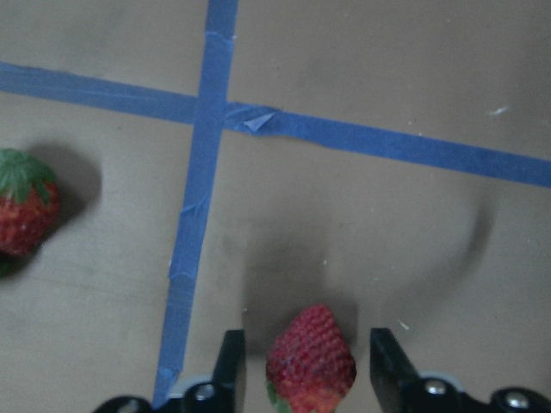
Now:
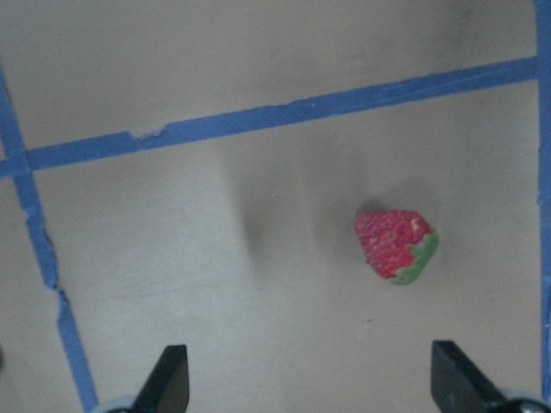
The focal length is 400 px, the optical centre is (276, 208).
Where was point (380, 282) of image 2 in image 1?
out of view
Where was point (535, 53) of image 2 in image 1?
[199, 93]
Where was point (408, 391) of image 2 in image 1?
out of view
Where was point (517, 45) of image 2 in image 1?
[180, 75]
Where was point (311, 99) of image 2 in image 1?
out of view
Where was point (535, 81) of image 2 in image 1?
[194, 126]
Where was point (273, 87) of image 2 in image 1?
out of view
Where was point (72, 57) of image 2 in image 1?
out of view
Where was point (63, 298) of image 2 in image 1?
out of view
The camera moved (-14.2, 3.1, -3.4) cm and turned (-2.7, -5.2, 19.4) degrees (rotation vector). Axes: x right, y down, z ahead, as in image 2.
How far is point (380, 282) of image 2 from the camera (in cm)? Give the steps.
Match in image 1: out of view, so can't triangulate
Depth by eye ≈ 19.9 cm
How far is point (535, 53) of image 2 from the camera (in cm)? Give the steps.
Match in image 1: (199, 93)
Lens distortion: small
Corrected for the turn = (199, 93) rotated by (2.7, 5.2, -19.4) degrees = (198, 101)
Disparity in x = 198 − 535 = -337 px
Pixels from centre = 198 − 276 = -78 px
Depth = (focal length × move right − pixels from centre × move ahead) / disparity = (400 × (-14.2) − (-78) × (-3.4)) / (-337) = (-5680 − 265.2) / (-337) = -5945.2 / (-337) = 17.6 cm
